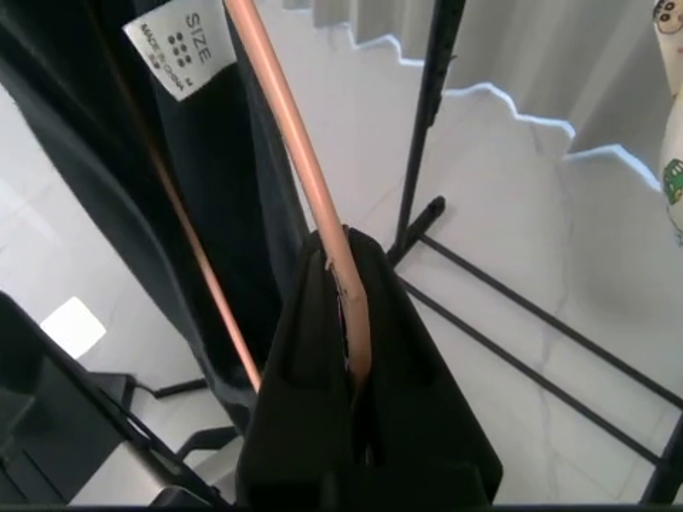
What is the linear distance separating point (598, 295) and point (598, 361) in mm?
173

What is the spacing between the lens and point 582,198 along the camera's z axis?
1311mm

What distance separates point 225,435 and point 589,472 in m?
0.753

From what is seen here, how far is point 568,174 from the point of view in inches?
53.02

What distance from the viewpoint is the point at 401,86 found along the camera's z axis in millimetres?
1517

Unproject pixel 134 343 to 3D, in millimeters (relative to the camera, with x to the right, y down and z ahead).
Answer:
(-515, 217, 1096)

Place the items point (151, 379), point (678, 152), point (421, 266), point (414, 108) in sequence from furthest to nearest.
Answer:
1. point (414, 108)
2. point (421, 266)
3. point (151, 379)
4. point (678, 152)

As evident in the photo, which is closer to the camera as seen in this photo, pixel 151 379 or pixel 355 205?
pixel 151 379

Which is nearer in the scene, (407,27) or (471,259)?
(471,259)

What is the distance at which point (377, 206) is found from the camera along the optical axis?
4.276 feet

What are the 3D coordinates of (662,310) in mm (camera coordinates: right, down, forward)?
(761, 131, 1159)

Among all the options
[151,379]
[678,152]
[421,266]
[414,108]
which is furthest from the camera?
[414,108]

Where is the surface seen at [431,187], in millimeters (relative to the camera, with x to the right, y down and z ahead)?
(251, -197, 1334)

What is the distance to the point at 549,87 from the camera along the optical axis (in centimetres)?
135.2

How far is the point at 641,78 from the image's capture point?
1.172m

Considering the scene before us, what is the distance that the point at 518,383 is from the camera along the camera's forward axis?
42.42 inches

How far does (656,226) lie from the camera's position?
126.5cm

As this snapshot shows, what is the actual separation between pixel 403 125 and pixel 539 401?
856mm

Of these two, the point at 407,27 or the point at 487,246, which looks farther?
the point at 407,27

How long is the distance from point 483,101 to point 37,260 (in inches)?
55.41

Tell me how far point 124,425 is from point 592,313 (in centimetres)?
111.8

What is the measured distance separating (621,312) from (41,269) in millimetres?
1497

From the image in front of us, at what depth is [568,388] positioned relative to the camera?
1.070 metres
